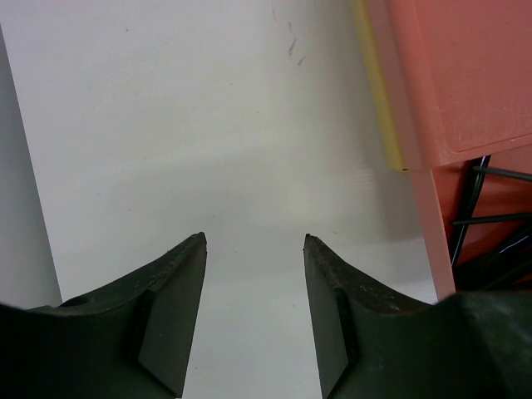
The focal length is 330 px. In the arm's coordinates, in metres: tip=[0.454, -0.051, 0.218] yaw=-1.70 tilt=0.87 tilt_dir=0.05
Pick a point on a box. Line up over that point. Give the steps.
Box: pixel (465, 75)
Spot straight below the gripper: (302, 212)
Offset right in the image ≈ 0.107 m
Offset up in the image ≈ 0.084 m
Image right, in the arm's axes = (cos(yaw), sin(yaw)) = (cos(-1.70), sin(-1.70)) = (-0.129, -0.992)
Image up, in the arm's axes = (-sin(yaw), cos(yaw)) = (0.992, -0.129)
Move = offset right × image right + offset up × image up = 0.107 × (-0.129, -0.992) + 0.084 × (0.992, -0.129) = (0.070, -0.117) m
Goal = tip + move = (0.454, -0.051) + (0.070, -0.117) = (0.524, -0.168) m
Length of the move = √(0.070² + (-0.117)²) = 0.136 m
Lined up already (within 0.02 m)? 0.136 ≥ 0.02, so no
